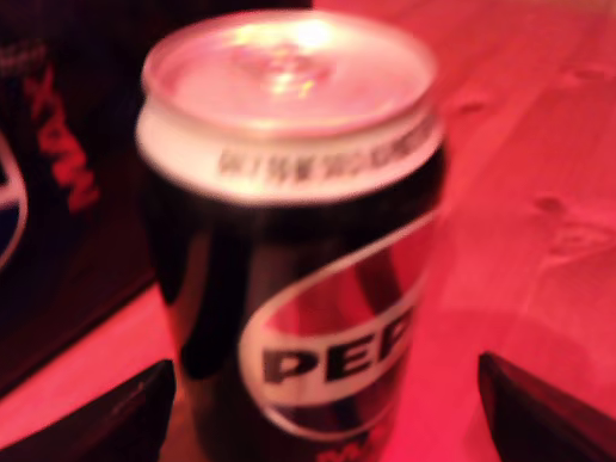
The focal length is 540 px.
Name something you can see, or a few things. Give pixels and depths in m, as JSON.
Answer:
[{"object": "black shrink-wrapped multipack", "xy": [0, 190], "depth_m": 0.152}]

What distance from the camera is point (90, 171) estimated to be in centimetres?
17.4

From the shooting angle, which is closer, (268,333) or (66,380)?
(268,333)

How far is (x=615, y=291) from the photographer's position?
8.64 inches

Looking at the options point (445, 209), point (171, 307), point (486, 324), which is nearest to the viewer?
point (171, 307)

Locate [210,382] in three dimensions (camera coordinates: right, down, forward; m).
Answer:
(-0.021, 0.032, 0.114)

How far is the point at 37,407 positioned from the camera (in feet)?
0.573

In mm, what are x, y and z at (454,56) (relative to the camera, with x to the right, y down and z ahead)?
(112, -133, 422)

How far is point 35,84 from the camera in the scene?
15.4 cm

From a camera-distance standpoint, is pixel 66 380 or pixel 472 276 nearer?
pixel 66 380

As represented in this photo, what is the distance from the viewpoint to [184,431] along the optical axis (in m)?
0.169

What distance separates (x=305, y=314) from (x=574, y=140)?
0.918ft

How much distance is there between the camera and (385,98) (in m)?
0.093

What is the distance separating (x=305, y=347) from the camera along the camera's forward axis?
10.2 centimetres

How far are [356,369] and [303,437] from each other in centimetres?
2.4

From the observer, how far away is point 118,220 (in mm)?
189

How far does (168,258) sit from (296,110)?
34 mm

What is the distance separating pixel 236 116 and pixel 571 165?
261 millimetres
